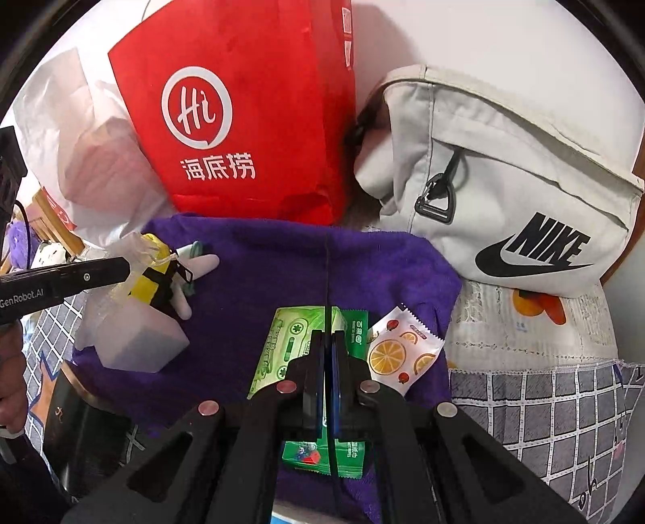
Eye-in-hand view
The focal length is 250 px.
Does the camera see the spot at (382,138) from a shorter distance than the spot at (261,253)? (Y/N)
Y
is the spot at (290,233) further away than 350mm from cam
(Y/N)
N
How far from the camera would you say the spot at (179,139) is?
186mm
